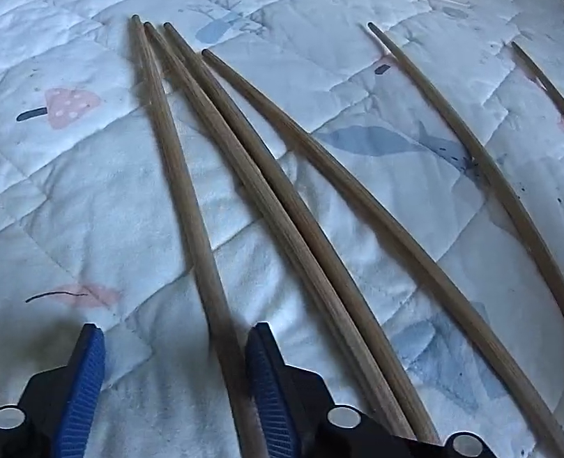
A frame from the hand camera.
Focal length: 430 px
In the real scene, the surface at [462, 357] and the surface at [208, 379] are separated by 8.7 cm, point to point.
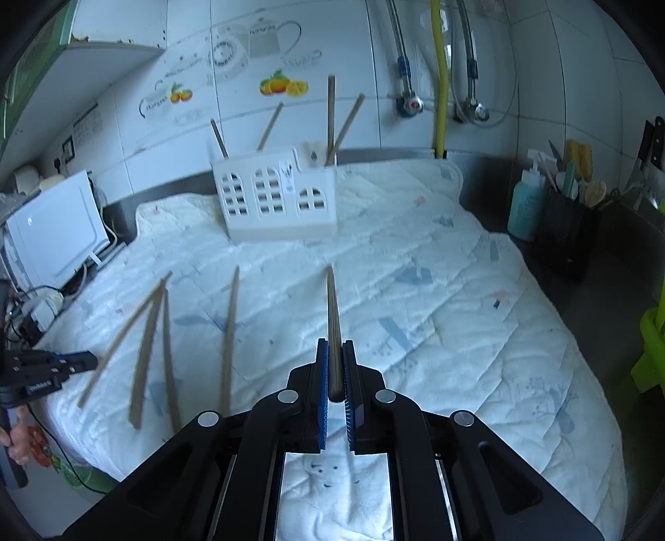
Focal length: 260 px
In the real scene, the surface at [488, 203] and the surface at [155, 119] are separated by 80.2 cm, point to point.
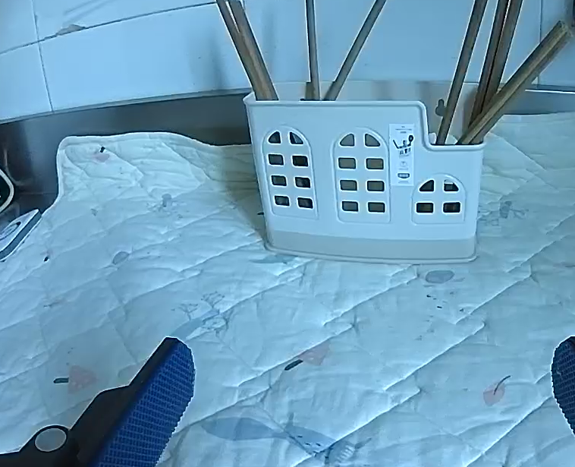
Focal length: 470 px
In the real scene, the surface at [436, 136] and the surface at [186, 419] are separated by 26.9 cm, point to point.
